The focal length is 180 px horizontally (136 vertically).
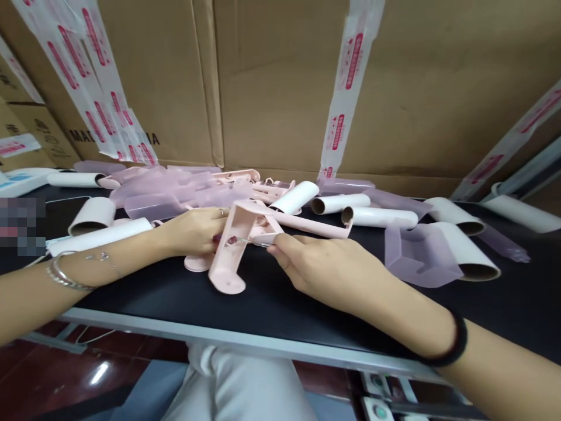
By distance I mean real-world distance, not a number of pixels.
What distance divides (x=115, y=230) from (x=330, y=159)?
16.97 inches

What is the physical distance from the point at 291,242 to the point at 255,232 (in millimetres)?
115

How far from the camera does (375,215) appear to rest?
1.055 feet

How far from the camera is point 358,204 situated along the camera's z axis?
0.363 m

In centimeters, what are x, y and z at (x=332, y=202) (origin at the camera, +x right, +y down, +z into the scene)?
(8.9, -1.9, 34.6)

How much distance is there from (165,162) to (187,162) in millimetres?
60

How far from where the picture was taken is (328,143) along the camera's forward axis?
1.337 feet

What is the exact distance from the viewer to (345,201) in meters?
0.353

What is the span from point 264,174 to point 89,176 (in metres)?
0.389

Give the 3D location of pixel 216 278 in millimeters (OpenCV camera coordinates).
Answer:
(-69, 96, 191)

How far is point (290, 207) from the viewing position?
32.6cm

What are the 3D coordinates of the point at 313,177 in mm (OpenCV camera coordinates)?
(76, -105, 462)

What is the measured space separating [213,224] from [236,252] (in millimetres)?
54

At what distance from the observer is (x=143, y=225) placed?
0.221 m

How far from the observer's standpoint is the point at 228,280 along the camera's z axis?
0.191 m

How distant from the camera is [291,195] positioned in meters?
0.333

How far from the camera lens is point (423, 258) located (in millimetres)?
285

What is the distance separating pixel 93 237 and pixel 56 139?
45.5 cm
